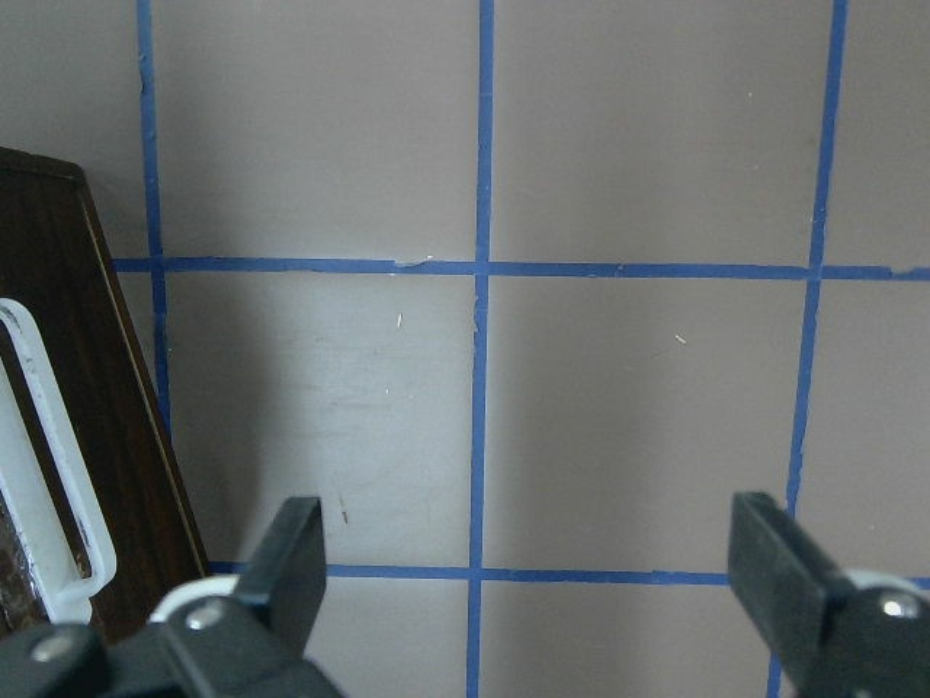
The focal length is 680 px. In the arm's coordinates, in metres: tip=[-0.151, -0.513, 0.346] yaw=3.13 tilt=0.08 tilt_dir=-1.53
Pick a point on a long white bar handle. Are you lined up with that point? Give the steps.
Long white bar handle: pixel (66, 595)
Where the gripper would land: (505, 340)
Gap right in the picture ≈ -0.233 m
Gap up in the picture ≈ -0.112 m
Picture right, in the arm's axes = (cos(yaw), sin(yaw)) = (cos(3.13), sin(3.13)) = (-1.000, 0.012)
Picture up, in the arm's axes = (-sin(yaw), cos(yaw)) = (-0.012, -1.000)
Move = gap right × picture right + gap up × picture up = -0.233 × (-1.000, 0.012) + (-0.112) × (-0.012, -1.000) = (0.234, 0.109) m
New position = tip + move = (-0.151, -0.513) + (0.234, 0.109) = (0.083, -0.404) m
Length of the move = √(0.234² + 0.109²) = 0.258 m
Lined up (within 0.02 m)? 0.258 ≥ 0.02, so no
